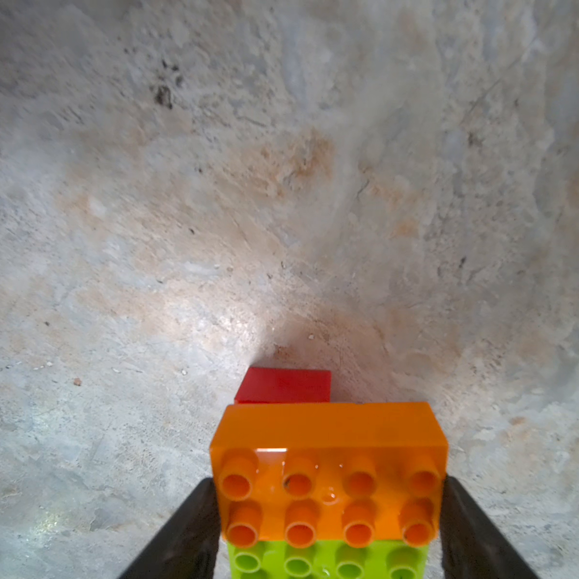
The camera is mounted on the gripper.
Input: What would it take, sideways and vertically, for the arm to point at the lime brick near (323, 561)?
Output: I'd say 0.0 inches to the left and 0.6 inches down.
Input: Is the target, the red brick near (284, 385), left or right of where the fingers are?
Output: Left, no doubt.
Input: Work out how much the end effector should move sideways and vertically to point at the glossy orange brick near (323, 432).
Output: Needs 0.0 inches to the left and 0.8 inches up to point at the glossy orange brick near (323, 432).
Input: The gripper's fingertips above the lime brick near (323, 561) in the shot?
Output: Yes.
